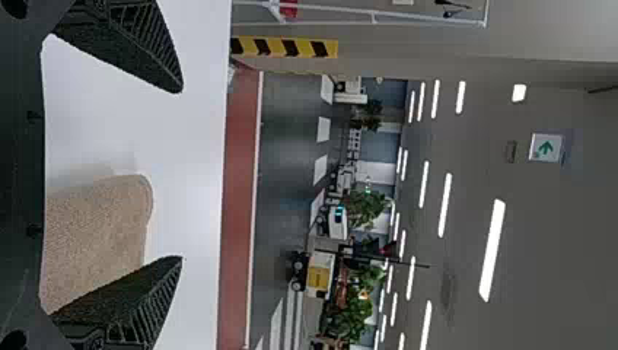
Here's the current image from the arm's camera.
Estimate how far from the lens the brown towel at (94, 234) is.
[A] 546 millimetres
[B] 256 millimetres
[B] 256 millimetres
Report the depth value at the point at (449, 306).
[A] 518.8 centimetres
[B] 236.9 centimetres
[A] 518.8 centimetres
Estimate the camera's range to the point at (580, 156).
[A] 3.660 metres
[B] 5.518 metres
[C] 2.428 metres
[C] 2.428 metres
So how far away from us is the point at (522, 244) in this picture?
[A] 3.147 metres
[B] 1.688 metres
[A] 3.147 metres
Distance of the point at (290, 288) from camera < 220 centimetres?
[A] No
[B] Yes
[A] No
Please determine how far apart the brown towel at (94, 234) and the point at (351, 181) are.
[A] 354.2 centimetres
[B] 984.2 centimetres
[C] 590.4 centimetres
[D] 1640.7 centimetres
[B] 984.2 centimetres
